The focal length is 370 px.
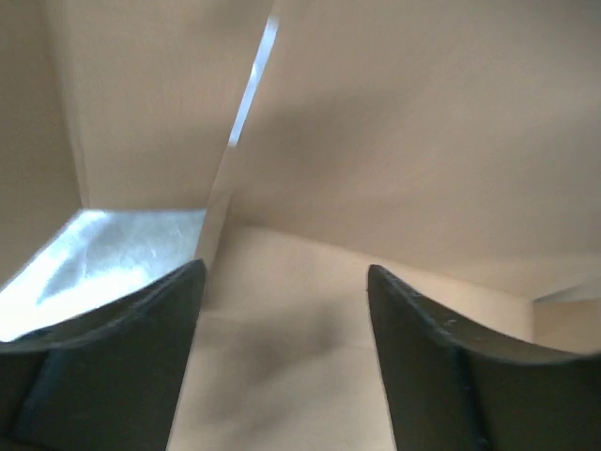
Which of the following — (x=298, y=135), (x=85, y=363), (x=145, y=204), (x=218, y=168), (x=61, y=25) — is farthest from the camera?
(x=145, y=204)

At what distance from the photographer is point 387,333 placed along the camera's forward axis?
0.12 metres

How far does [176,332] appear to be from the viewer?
0.12 metres

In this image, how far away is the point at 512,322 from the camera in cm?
27.5

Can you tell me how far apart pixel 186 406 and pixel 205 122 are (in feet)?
0.48

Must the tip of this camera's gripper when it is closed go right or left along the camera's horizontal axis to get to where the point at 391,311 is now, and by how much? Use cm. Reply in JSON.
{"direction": "right", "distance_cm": 3.4}

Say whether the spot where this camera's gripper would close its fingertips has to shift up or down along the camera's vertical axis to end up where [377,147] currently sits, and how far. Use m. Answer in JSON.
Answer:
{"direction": "up", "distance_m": 0.054}

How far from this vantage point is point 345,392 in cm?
22.3

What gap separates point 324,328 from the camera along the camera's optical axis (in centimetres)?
22.8

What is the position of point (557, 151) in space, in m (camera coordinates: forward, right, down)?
(0.156, 0.111, -0.033)

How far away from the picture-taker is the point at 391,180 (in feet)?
0.60

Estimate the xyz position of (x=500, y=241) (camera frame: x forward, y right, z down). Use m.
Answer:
(0.220, 0.122, 0.008)

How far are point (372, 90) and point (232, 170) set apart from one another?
0.08 meters

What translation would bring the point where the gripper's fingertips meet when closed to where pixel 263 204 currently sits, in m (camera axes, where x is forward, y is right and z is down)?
(0.063, -0.015, -0.031)

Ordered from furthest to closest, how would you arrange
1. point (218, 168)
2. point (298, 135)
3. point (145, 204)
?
point (145, 204)
point (218, 168)
point (298, 135)

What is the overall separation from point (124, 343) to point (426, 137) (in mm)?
136

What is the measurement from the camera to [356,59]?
12.9 centimetres

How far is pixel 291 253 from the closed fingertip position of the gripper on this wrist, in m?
0.09

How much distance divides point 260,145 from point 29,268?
0.14 meters

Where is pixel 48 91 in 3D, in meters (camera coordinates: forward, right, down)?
(0.129, -0.089, -0.048)

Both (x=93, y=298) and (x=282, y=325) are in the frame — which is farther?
(x=282, y=325)

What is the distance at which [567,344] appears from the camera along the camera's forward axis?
0.28 meters

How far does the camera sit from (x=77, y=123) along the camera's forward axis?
0.505 ft

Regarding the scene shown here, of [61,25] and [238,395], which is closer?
[61,25]

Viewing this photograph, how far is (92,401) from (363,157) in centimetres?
13.8

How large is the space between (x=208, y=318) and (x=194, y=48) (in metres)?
0.14

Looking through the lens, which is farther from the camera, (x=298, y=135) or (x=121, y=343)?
(x=298, y=135)
